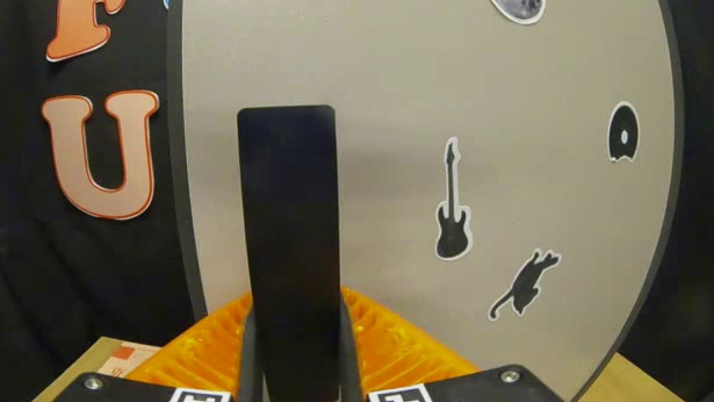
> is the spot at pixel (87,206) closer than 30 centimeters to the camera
No
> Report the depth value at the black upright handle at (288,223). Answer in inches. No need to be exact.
5 inches
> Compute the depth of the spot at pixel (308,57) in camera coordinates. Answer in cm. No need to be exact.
15 centimeters
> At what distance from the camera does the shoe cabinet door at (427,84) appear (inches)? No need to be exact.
7 inches
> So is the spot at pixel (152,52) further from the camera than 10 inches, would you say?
Yes
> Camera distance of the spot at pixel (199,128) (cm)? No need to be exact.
15 centimeters
